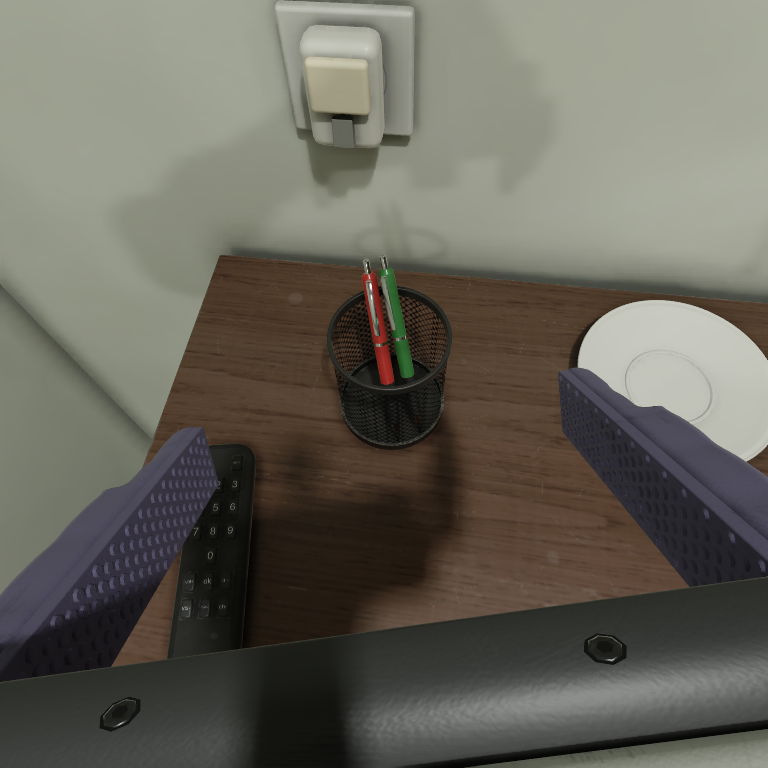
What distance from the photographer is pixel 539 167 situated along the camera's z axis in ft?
1.37

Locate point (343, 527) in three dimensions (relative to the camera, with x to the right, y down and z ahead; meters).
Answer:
(-0.029, 0.103, 0.408)

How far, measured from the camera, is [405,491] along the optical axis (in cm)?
41.9

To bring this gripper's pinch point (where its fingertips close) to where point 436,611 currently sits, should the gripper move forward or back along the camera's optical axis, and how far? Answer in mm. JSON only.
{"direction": "forward", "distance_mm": 171}

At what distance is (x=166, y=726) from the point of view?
2.59 inches

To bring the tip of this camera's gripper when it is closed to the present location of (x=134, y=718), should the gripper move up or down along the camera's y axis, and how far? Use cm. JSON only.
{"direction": "down", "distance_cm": 2.3}

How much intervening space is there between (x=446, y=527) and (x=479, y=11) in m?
0.33

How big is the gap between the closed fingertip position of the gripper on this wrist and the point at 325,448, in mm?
237

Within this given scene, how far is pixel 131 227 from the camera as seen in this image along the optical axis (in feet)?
1.78

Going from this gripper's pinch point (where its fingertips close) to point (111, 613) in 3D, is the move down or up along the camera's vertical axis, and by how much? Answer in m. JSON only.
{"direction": "down", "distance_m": 0.036}

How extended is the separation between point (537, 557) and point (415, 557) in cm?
8.5

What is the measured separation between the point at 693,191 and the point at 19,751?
1.578 ft

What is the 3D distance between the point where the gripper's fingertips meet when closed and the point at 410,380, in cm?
20.4

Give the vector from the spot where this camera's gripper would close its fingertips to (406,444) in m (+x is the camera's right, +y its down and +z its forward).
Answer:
(0.017, 0.029, 0.221)

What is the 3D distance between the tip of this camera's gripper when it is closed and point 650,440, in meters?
0.10

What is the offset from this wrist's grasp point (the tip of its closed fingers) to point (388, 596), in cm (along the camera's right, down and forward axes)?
(0.3, 12.7, 17.7)

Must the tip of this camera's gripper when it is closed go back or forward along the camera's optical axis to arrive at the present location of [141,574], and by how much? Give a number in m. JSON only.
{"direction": "back", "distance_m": 0.061}

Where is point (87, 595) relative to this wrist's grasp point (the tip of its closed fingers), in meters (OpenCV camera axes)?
(-0.064, 0.029, -0.085)

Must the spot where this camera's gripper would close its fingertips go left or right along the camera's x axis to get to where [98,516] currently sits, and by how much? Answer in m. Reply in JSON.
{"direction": "left", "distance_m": 0.073}

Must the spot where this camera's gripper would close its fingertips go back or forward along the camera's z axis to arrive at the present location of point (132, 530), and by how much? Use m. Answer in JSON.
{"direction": "back", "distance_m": 0.063}
